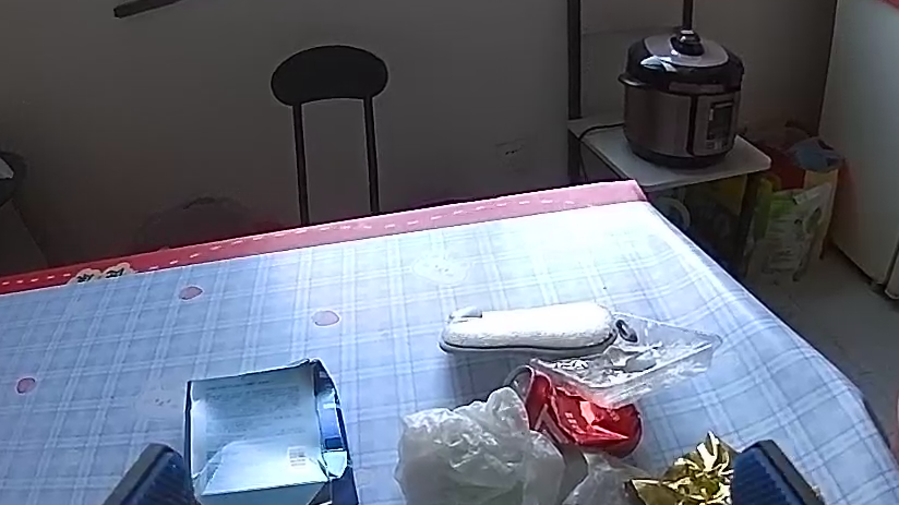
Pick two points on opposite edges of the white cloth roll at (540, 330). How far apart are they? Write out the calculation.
True span: about 15.8 cm
Edges: (440, 337), (619, 326)
Span in pixels = sqrt((619 - 440)^2 + (337 - 326)^2) = 179 px
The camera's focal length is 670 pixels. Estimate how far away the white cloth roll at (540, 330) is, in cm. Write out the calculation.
Distance = focal length * true span / span in pixels = 670 * 15.8 / 179 = 59.1 cm
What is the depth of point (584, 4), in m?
1.577
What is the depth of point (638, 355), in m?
0.519
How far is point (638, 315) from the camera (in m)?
0.648
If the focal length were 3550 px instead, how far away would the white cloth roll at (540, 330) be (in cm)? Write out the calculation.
Distance = focal length * true span / span in pixels = 3550 * 15.8 / 179 = 313.4 cm
